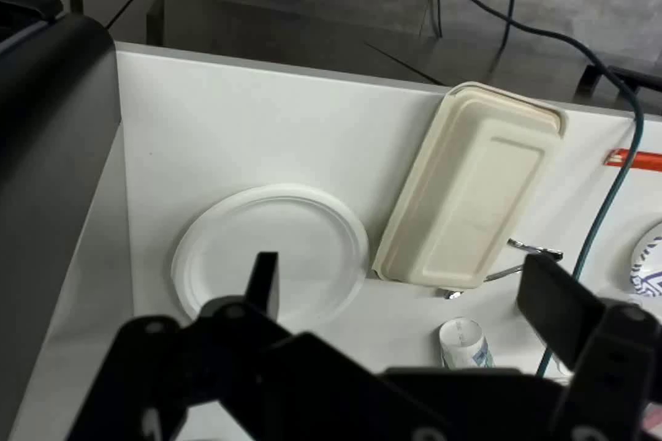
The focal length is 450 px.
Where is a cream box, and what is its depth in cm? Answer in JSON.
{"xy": [475, 193], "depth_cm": 45.7}
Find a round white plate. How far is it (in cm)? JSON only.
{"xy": [292, 236], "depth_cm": 51.7}
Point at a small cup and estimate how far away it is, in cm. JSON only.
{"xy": [462, 337], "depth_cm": 64.8}
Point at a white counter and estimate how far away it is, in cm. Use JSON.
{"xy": [261, 122], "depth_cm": 44.1}
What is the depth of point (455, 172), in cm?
43.8
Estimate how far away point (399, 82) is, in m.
0.467
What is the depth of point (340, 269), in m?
0.557
